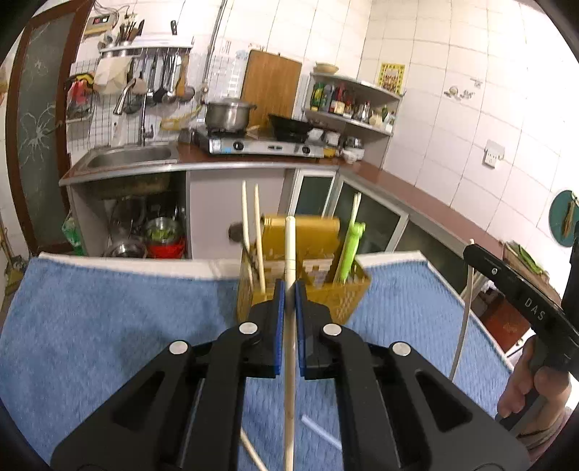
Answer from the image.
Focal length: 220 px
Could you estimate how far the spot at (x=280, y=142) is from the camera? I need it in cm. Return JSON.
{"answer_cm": 114.9}

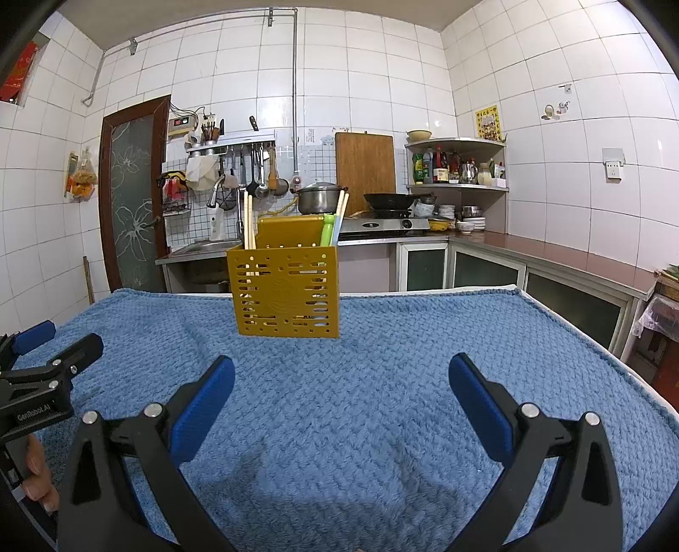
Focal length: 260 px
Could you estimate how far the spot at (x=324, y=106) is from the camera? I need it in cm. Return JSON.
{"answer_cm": 153.9}

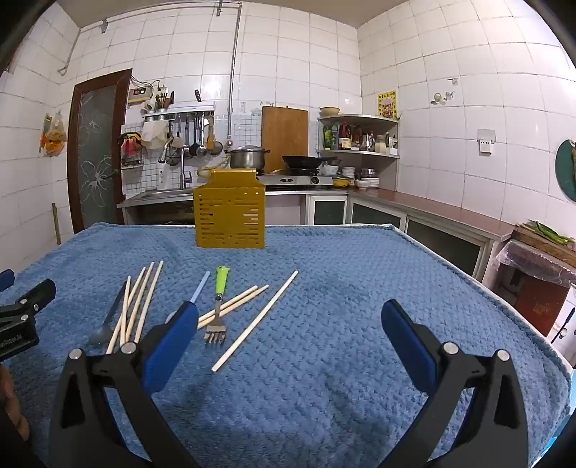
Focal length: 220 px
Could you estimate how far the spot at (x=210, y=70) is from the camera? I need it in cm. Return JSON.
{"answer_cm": 139.9}

